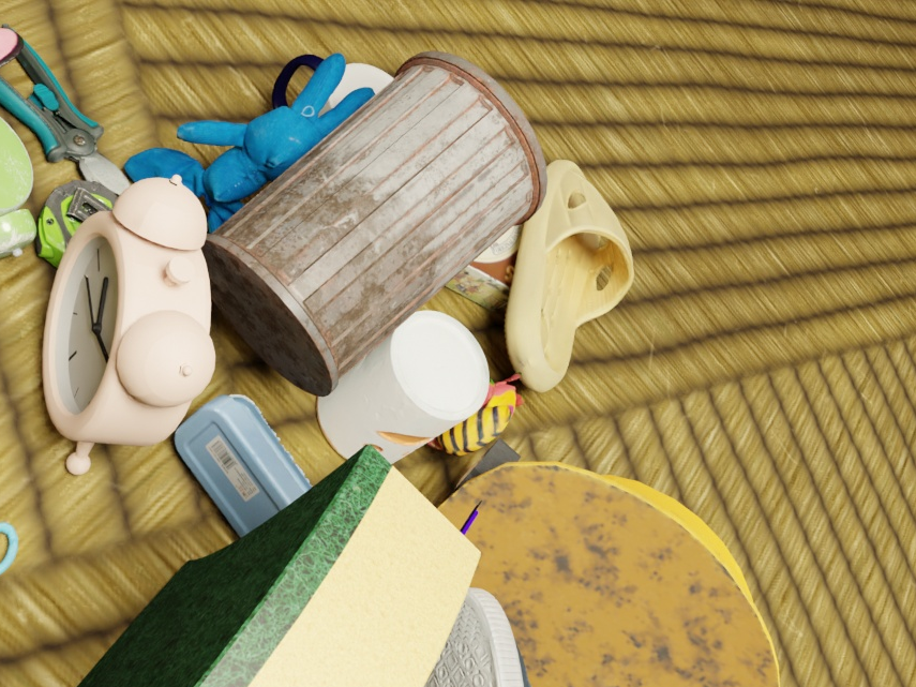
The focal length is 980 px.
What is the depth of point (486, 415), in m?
0.71
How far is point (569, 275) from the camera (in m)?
0.79
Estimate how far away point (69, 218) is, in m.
0.63
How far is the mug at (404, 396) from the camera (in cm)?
69.3
